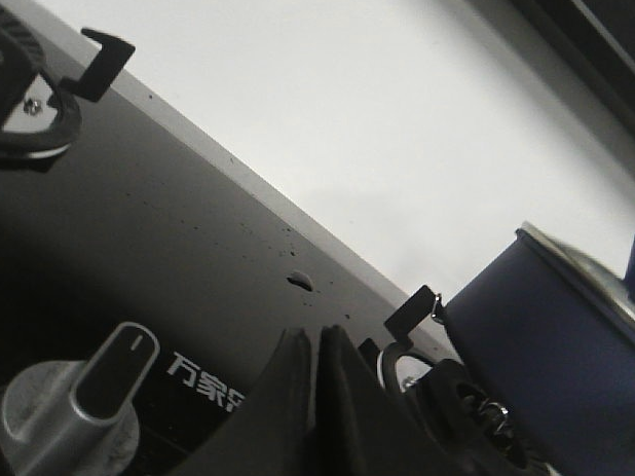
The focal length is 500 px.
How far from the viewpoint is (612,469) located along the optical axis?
0.289 m

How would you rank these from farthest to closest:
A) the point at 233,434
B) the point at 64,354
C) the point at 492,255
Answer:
the point at 492,255 > the point at 64,354 > the point at 233,434

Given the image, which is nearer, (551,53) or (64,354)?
(64,354)

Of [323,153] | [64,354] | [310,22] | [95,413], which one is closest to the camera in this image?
[95,413]

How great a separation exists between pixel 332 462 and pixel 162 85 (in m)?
0.501

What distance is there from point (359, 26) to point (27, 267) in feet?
1.337

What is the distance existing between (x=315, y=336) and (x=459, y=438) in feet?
0.821

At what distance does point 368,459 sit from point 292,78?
1.631 feet

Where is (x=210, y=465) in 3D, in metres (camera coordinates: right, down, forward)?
(-0.013, 0.028, 0.065)

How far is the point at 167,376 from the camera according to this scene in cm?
22.0

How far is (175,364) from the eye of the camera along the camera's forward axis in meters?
0.229

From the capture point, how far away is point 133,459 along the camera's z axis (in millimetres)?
175

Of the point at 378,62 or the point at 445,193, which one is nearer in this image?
the point at 378,62

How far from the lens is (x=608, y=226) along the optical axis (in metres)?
0.613

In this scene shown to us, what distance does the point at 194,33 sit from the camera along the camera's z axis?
0.498 metres

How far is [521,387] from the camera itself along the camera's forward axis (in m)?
0.296

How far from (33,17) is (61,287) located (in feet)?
1.095

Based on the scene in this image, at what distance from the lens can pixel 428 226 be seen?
0.603 m

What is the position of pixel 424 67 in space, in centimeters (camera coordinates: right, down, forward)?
(11.3, -17.9, 52.9)

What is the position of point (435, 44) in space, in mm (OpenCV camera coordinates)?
(122, -200, 521)

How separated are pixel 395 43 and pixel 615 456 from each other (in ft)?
1.328

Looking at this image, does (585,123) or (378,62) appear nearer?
(378,62)

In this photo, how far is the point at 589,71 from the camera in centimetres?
48.9
